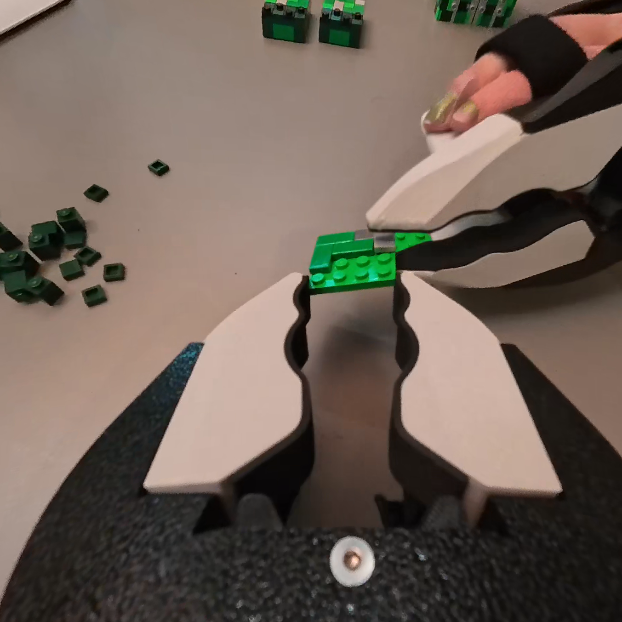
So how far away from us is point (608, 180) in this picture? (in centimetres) It's about 13.8cm away.
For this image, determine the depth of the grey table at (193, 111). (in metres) Around 0.243m.
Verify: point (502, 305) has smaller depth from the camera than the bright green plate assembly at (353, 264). no
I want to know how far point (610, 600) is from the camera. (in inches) Around 1.8in.
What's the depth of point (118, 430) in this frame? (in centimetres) The camera is 7.6cm from point (118, 430).
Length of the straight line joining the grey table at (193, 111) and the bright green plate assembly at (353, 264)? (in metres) Estimated: 0.177m.
